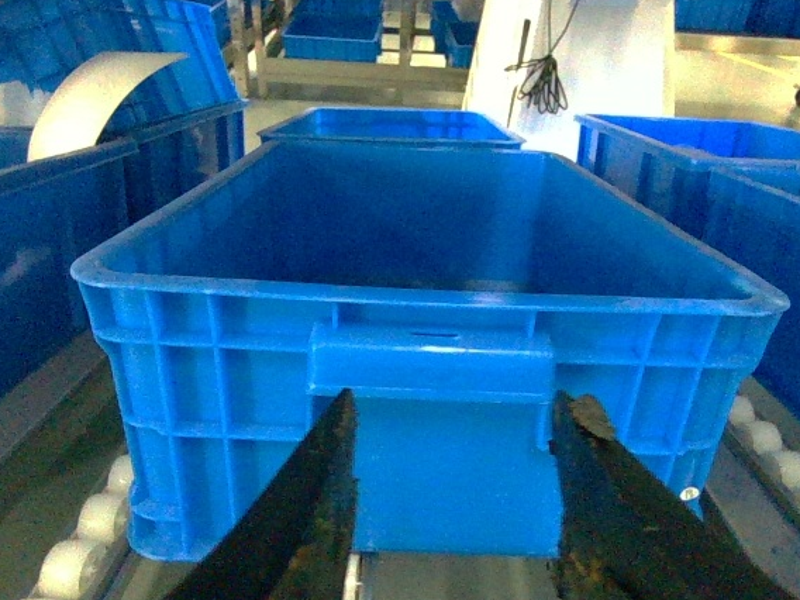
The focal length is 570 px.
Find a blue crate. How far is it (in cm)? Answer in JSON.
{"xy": [327, 268], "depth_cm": 66.8}
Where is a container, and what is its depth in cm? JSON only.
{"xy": [778, 219], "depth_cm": 47.6}
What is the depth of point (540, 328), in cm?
24.3
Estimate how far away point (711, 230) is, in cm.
58.4
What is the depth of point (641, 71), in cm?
129.6
